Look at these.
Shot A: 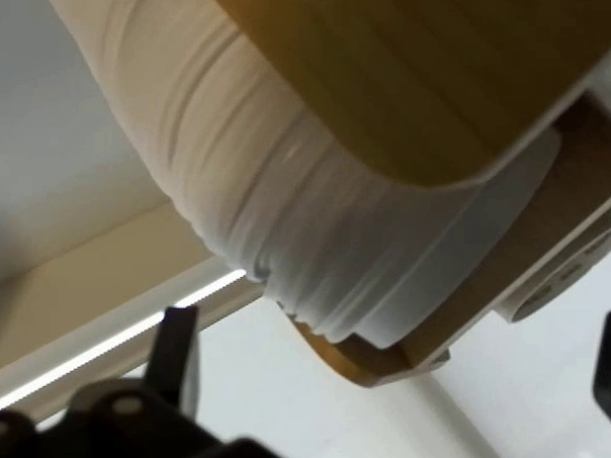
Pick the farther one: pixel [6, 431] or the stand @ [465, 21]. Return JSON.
{"answer": "stand @ [465, 21]"}
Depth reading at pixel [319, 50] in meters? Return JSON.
{"answer_m": 0.160}
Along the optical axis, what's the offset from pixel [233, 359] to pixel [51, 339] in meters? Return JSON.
{"answer_m": -0.127}
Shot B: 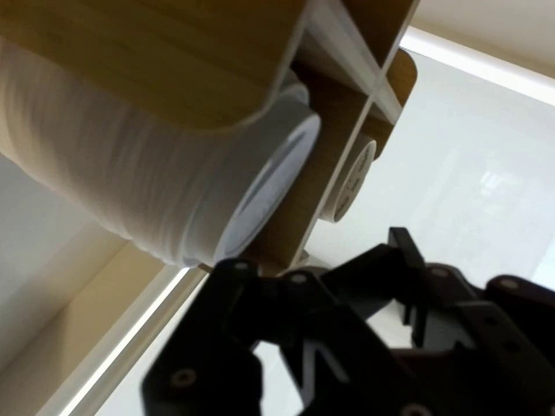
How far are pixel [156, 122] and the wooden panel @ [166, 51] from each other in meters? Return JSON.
{"answer_m": 0.024}
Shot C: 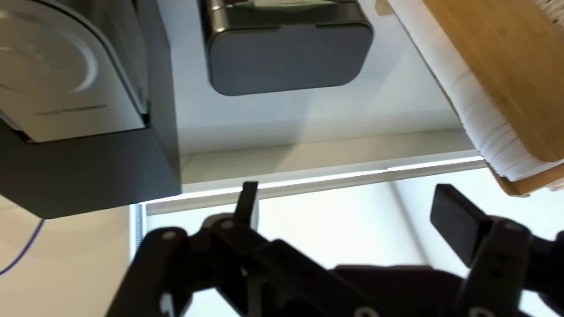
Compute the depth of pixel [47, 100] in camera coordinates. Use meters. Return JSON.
{"answer_m": 0.297}
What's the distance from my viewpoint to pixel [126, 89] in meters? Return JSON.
{"answer_m": 0.309}
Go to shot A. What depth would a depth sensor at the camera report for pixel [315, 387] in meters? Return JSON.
{"answer_m": 0.949}
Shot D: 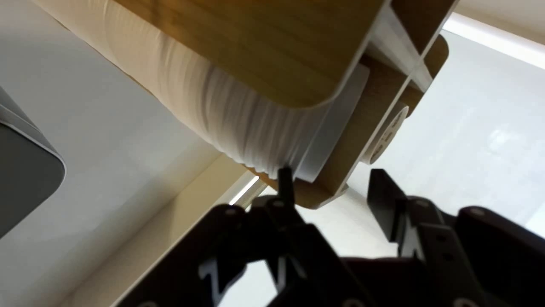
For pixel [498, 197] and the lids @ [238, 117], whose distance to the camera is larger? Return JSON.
{"answer": "pixel [498, 197]"}
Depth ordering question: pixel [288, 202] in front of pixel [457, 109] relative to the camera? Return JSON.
{"answer": true}
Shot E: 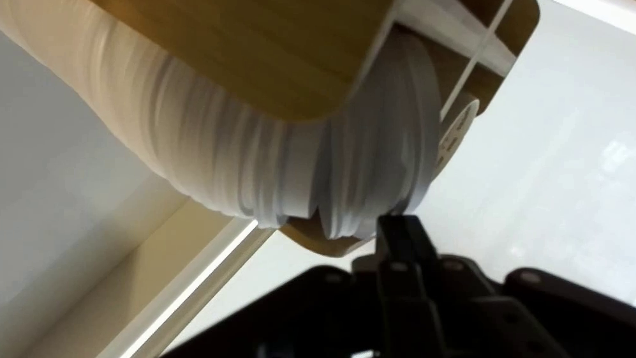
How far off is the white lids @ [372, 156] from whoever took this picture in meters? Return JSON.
{"answer_m": 0.159}
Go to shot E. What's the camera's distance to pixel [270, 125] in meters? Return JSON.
{"answer_m": 0.153}
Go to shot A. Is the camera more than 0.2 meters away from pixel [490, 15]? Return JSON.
{"answer": false}
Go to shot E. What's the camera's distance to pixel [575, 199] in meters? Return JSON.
{"answer_m": 0.995}
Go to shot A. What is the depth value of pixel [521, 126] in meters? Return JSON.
{"answer_m": 0.138}
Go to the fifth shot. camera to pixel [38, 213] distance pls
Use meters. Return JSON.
{"answer_m": 0.640}
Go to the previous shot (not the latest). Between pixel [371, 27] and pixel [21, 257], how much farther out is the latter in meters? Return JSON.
{"answer_m": 0.491}
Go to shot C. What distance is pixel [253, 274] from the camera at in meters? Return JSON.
{"answer_m": 0.093}
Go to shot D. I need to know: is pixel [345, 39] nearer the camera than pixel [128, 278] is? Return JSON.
{"answer": true}
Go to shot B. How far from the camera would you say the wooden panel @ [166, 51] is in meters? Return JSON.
{"answer_m": 0.129}
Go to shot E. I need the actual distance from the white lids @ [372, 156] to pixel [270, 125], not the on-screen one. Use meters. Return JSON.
{"answer_m": 0.036}
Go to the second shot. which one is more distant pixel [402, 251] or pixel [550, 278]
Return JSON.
{"answer": "pixel [550, 278]"}
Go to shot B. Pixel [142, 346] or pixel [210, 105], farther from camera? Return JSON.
{"answer": "pixel [142, 346]"}
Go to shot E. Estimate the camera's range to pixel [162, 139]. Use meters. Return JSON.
{"answer_m": 0.172}
